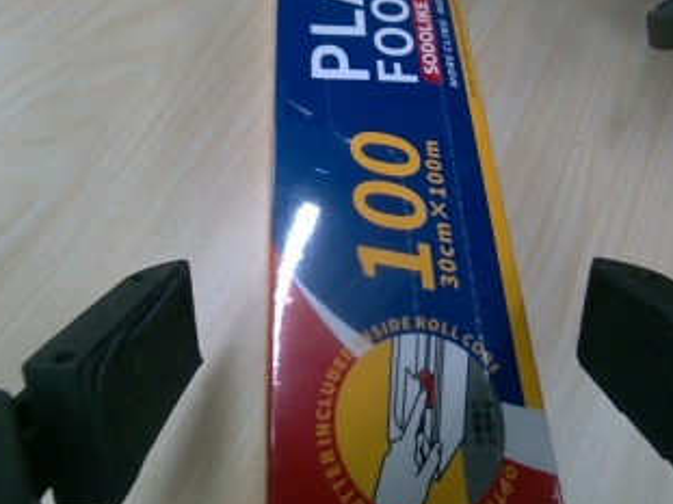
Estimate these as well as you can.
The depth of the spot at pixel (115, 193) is 14.6 centimetres.
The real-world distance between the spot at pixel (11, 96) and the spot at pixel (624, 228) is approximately 21.8 centimetres.
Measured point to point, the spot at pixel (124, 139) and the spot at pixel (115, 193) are 2.0 centimetres apart.
